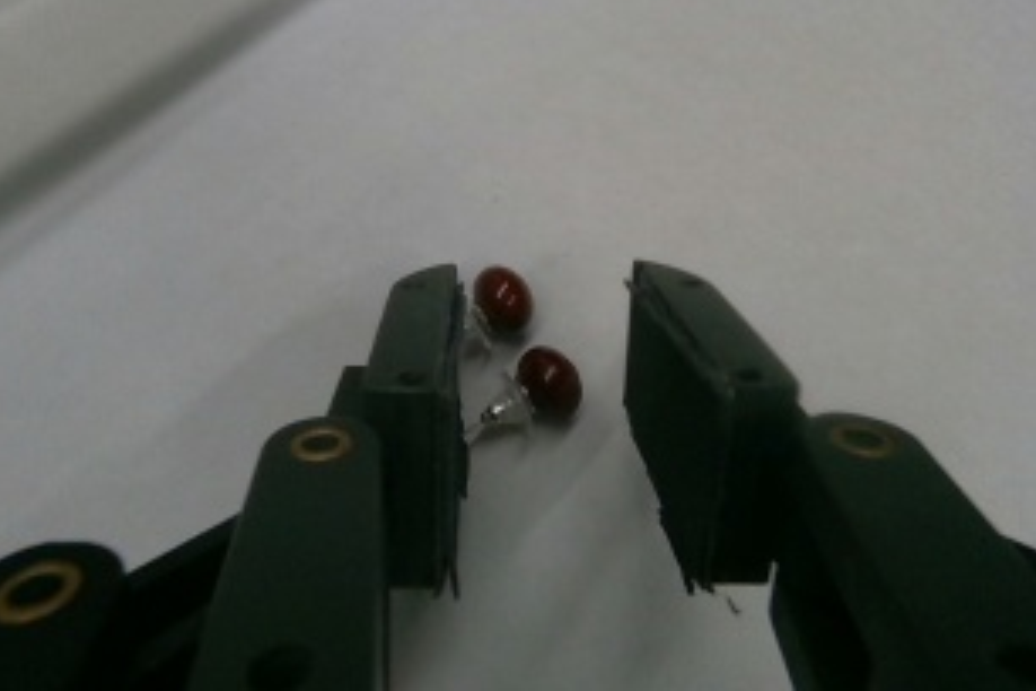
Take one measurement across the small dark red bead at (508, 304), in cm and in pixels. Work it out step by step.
True span ≈ 1.1 cm
Opposite edges: (485, 269), (522, 326)
Apparent span = √((522 - 485)² + (326 - 269)²) = 68 px
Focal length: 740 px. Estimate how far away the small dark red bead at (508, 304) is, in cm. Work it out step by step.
Depth = focal length · true span / apparent span = 740 · 1.1 / 68 = 12.0 cm
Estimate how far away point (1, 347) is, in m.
0.115
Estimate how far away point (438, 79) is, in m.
0.145
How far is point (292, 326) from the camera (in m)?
0.120
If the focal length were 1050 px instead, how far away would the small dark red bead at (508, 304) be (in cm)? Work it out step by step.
Depth = focal length · true span / apparent span = 1050 · 1.1 / 68 = 17.0 cm
